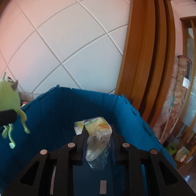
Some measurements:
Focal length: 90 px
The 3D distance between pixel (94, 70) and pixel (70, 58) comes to 0.21 m.
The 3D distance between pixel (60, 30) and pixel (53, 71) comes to 0.34 m.
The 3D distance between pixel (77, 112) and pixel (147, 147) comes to 0.45 m.
